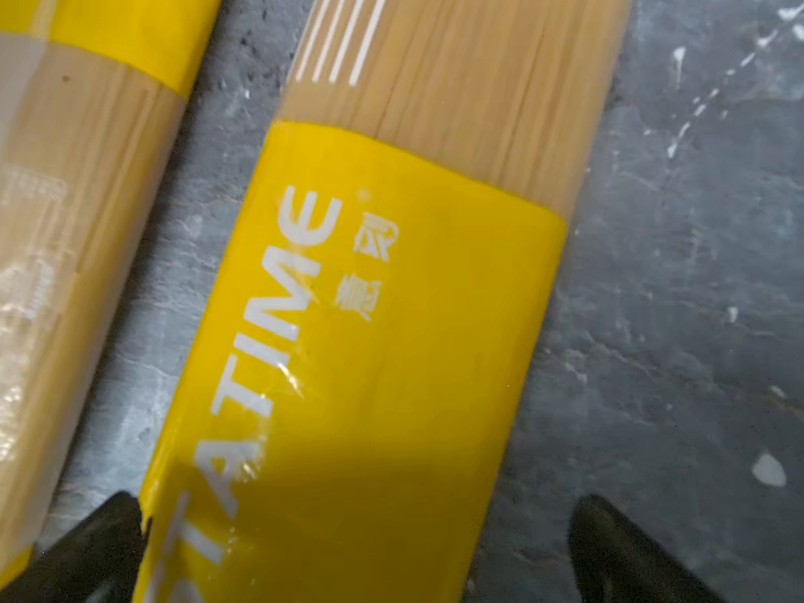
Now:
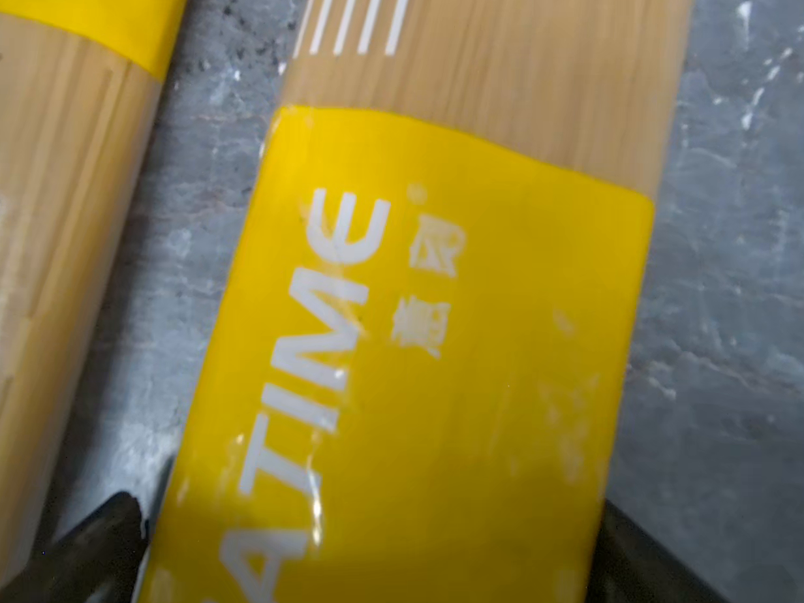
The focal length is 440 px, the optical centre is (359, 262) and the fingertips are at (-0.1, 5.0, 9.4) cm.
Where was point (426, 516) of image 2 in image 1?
[348, 441]
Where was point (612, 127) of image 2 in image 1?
[527, 153]
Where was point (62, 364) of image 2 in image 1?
[98, 310]
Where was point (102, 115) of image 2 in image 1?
[138, 125]
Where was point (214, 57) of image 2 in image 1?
[230, 78]
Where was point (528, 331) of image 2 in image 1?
[445, 309]
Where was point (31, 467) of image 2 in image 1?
[71, 385]
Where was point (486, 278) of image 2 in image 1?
[413, 264]
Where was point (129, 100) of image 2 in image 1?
[159, 114]
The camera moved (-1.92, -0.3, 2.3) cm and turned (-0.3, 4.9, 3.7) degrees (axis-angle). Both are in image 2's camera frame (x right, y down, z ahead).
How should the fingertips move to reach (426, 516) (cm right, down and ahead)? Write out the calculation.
Match in image 1: (348, 441)
Lens distortion: small
With the camera's turn undone = (348, 441) rotated by (0.3, -4.9, -3.7) degrees = (322, 441)
Shift in x = 322 − 426 = -104 px
Pixels from centre = 322 − 359 = -37 px
Depth = (focal length × move right − pixels from centre × move ahead) ÷ shift = (440 × (-1.92) − (-37) × 2.3) ÷ (-104) = (-844.8 − (-85.1)) ÷ (-104) = -759.7 ÷ (-104) = 7.3 cm
Right of the camera ≈ 1.1 cm
Down from the camera ≈ 4.0 cm
Offset = (right, down, depth) − fingertips = (1.1, 4.0, 7.3) − (-0.1, 5.0, 9.4) = (1.2, -1.0, -2.1) cm
Would the fingertips close on that exact spot? no
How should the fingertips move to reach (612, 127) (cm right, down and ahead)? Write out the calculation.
Match in image 1: (527, 153)
Lens distortion: small
With the camera's turn undone = (527, 153) rotated by (0.3, -4.9, -3.7) degrees = (478, 144)
Shift in x = 478 − 612 = -134 px
Pixels from centre = 478 − 359 = 119 px
Depth = (focal length × move right − pixels from centre × move ahead) ÷ shift = (440 × (-1.92) − 119 × 2.3) ÷ (-134) = (-844.8 − 273.7) ÷ (-134) = -1118.5 ÷ (-134) = 8.3 cm
Right of the camera ≈ 4.8 cm
Down from the camera ≈ -2.4 cm
Offset = (right, down, depth) − fingertips = (4.8, -2.4, 8.3) − (-0.1, 5.0, 9.4) = (4.9, -7.4, -1.1) cm
Would the fingertips close on that exact spot? no
